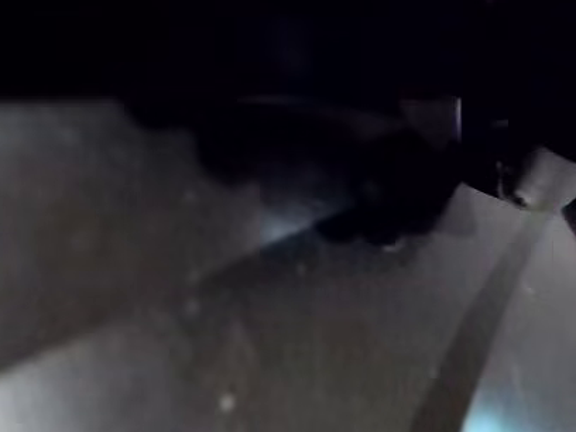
- Give the depth of the spot at [516, 377] relative to the camera.
- ~77mm
- Guess how far the spot at [160, 133] is from the lens.
- ~66mm
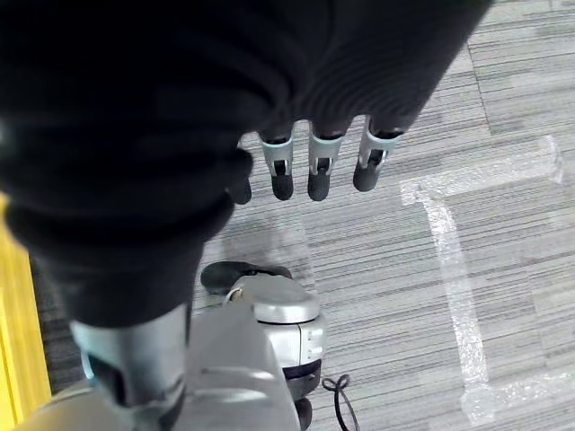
- Give the depth of the spot at [108, 287] relative to the camera.
- ~78mm
- Guess how far the spot at [285, 204] is from the lens.
- ~678mm
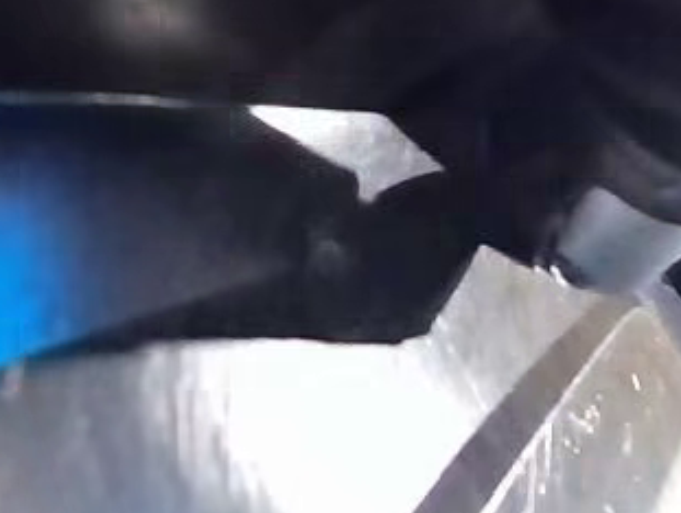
- Give the depth of the spot at [531, 16] relative to the camera.
- ~64mm
- Guess how far the spot at [130, 25] is from the lens.
- ~62mm
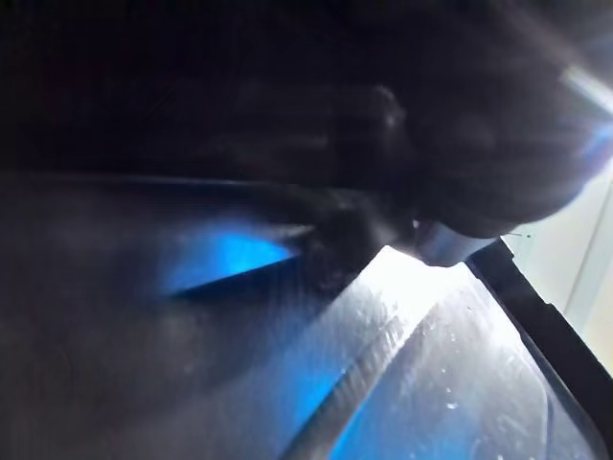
- Give the depth of the spot at [309, 277] relative to the camera.
- ~65mm
- Guess how far the spot at [250, 417] is from the lens.
- ~48mm
